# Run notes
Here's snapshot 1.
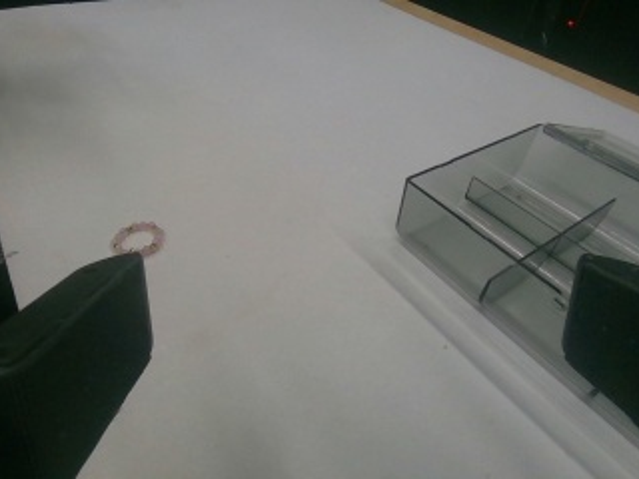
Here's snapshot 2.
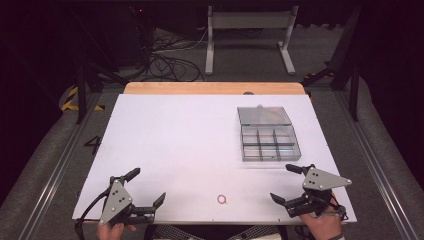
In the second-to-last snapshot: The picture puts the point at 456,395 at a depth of 18.7 cm.
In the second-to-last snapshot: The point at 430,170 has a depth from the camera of 22.9 cm.
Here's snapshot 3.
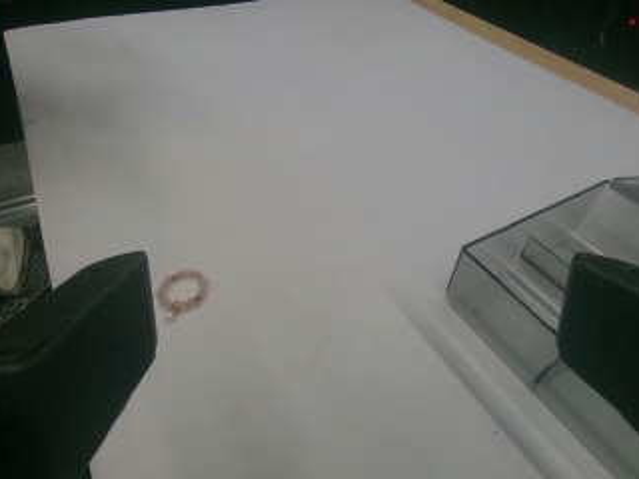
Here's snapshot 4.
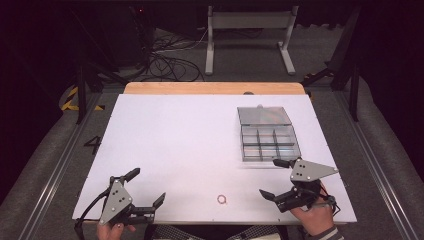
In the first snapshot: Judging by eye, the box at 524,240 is 25.7 cm from the camera.
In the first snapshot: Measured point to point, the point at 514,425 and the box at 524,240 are 11.6 cm apart.
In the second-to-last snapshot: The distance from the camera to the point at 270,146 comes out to 33.9 cm.
